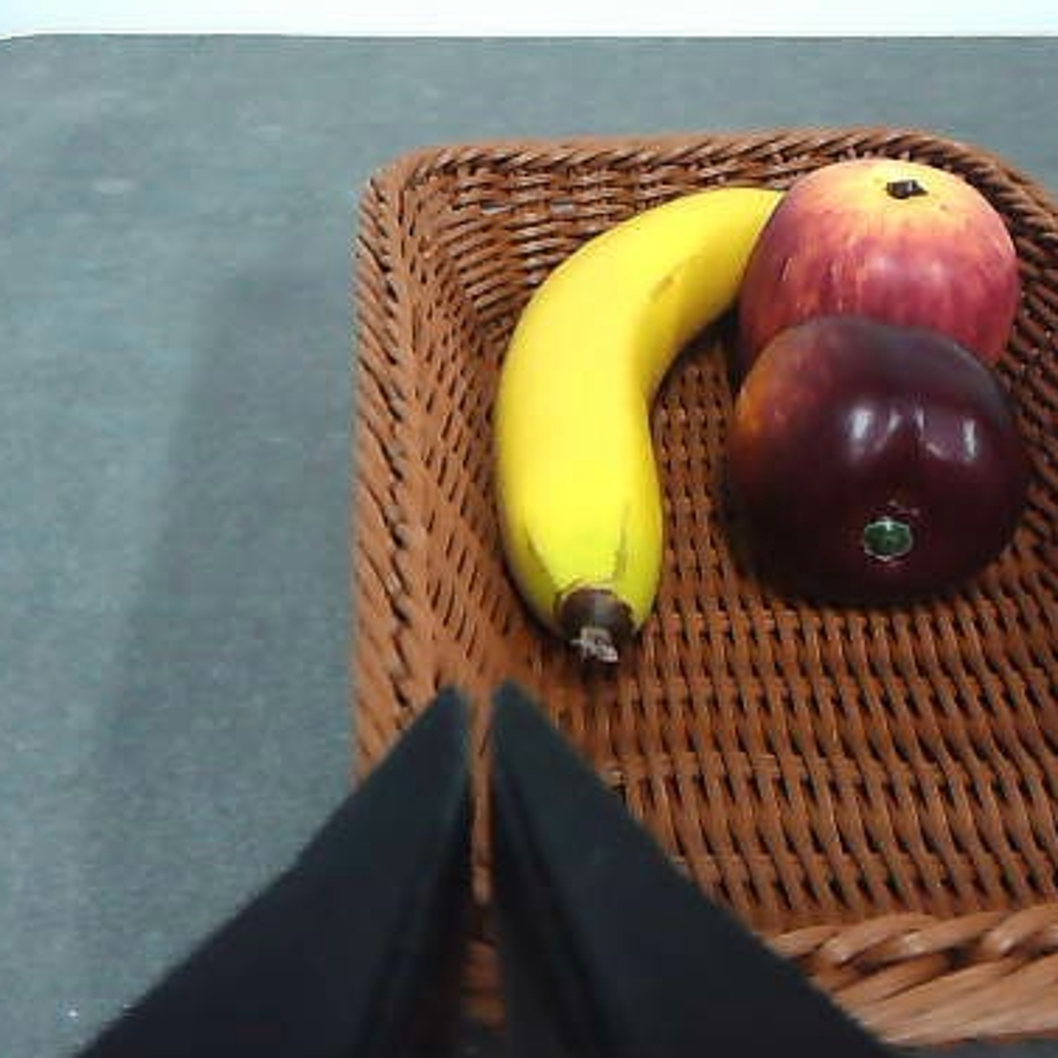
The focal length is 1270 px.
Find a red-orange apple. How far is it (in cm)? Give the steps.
Location: (879, 253)
Endpoints: (750, 260), (1017, 260)
Apparent size = 1017 - 750 = 267 px
True size ≈ 6.6 cm
Distance = focal length * true size / apparent size = 1270 * 6.6 / 267 = 31.4 cm
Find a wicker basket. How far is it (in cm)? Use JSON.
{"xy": [408, 472], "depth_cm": 24.6}
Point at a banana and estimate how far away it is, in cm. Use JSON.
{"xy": [590, 399], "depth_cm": 29.9}
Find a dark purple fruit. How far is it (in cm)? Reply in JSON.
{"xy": [879, 458], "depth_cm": 27.0}
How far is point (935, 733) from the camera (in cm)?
26.6
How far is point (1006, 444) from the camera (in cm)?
27.6
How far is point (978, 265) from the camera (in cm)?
31.9
